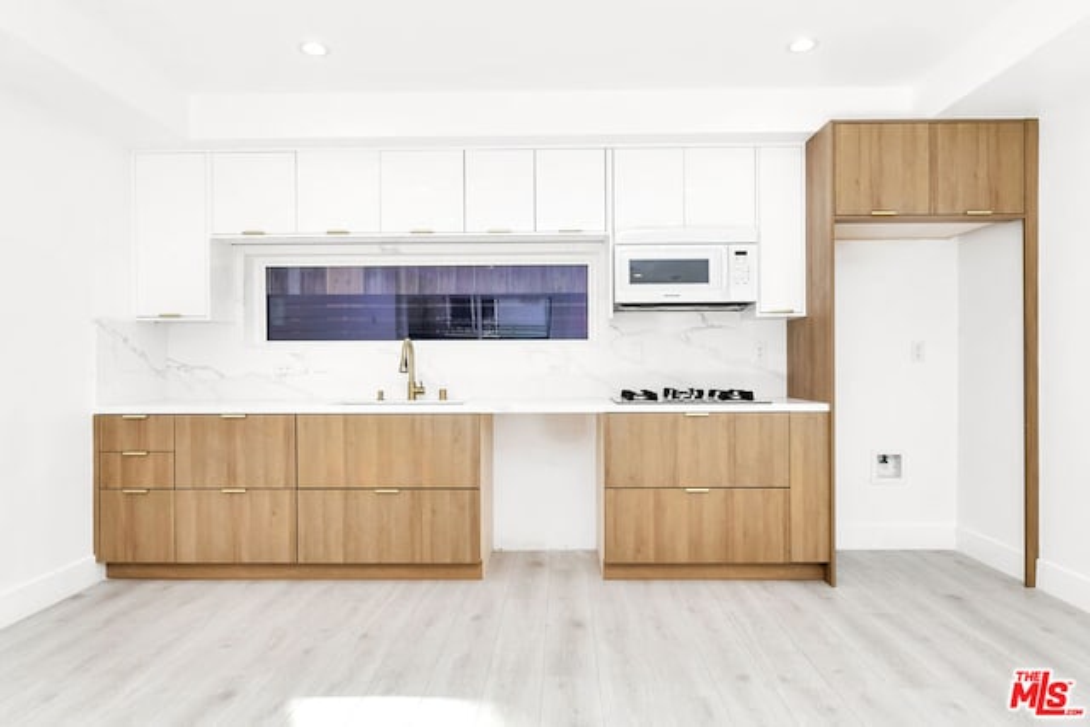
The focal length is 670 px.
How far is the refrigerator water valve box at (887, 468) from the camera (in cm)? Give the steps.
Opposite edges: (871, 469), (903, 469)
Actual size ≈ 18.5 cm
Size in pixels = 903 - 871 = 32 px
Depth = focal length · actual size / size in pixels = 670 · 18.5 / 32 = 387.3 cm
